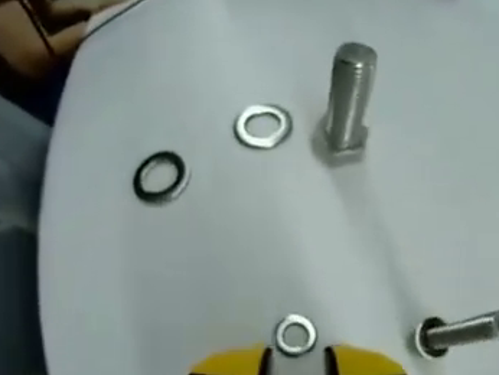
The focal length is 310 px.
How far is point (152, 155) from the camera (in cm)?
17.6
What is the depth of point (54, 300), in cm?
13.6
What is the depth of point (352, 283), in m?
0.140
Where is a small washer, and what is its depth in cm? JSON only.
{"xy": [296, 333], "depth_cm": 13.0}
